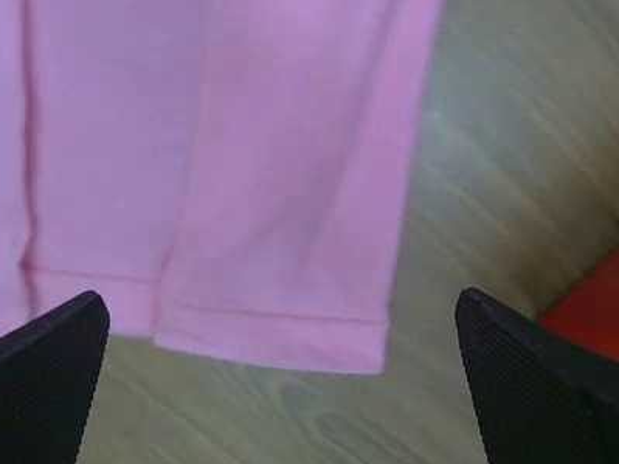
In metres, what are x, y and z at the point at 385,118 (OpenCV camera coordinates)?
(0.029, -0.044, 0.234)

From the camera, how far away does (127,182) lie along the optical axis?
0.238m

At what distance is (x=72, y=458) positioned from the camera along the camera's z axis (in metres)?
0.126

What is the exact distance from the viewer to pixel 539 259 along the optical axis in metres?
0.259

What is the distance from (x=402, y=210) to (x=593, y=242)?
8.5 cm

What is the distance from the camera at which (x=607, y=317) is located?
226 mm

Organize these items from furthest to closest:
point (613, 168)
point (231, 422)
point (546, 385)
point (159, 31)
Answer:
1. point (231, 422)
2. point (613, 168)
3. point (159, 31)
4. point (546, 385)

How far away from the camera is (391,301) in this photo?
261 millimetres

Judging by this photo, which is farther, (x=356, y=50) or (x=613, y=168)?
(x=613, y=168)

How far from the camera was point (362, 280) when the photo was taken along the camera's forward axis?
0.255 metres

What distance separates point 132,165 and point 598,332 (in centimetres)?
18.6

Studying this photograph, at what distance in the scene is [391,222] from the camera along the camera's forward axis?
0.814 ft

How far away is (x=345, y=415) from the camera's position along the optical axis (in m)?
0.278

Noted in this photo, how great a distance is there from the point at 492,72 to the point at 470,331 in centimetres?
13.0

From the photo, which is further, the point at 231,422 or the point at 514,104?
the point at 231,422

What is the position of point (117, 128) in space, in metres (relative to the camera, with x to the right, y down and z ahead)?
(-0.073, -0.040, 0.230)

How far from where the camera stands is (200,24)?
220 mm

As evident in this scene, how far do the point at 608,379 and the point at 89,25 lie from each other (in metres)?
0.203

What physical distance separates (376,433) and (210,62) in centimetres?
17.9

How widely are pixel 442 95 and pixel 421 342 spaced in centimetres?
10.6

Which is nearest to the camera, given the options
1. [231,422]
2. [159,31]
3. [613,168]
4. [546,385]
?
[546,385]

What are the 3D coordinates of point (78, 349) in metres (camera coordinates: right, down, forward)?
(-0.049, 0.025, 0.130)

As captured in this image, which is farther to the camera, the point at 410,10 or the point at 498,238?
the point at 498,238
